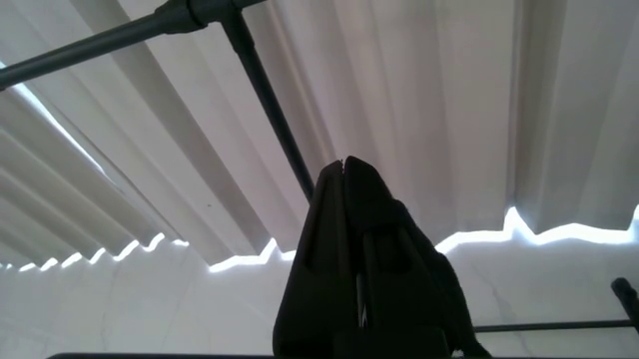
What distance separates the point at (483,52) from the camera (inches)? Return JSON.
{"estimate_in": 31.2}
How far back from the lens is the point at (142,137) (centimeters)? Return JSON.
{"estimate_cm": 110.4}
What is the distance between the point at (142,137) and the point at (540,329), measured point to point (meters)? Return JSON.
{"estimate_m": 1.420}
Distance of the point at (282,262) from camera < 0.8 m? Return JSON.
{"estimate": false}
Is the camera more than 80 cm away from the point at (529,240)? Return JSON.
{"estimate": true}
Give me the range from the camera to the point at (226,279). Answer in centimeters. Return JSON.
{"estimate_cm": 146.8}
